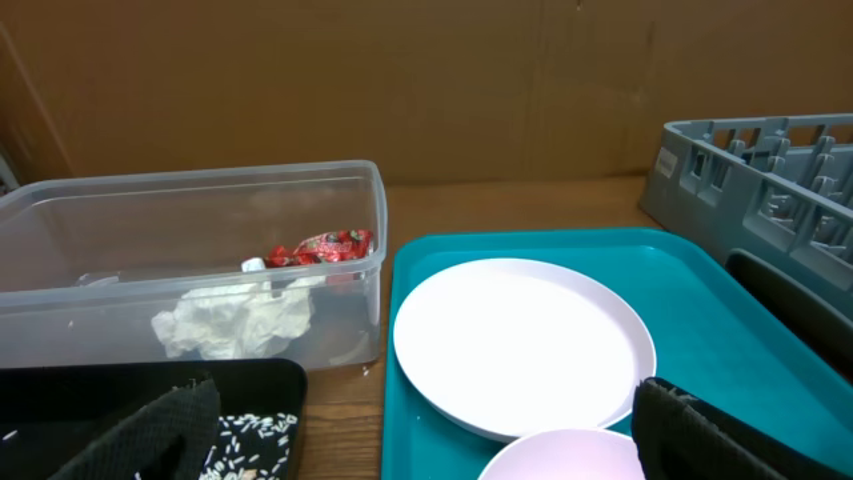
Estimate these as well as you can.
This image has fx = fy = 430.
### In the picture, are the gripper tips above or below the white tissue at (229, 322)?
below

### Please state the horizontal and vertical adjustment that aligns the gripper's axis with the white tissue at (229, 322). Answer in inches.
left by 5.0in and down by 3.8in

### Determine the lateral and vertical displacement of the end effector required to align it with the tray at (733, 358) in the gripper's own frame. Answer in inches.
right by 9.1in and down by 5.8in

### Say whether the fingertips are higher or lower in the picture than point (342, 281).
lower

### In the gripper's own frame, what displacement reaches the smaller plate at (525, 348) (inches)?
right by 3.0in, down by 5.7in and forward by 7.5in

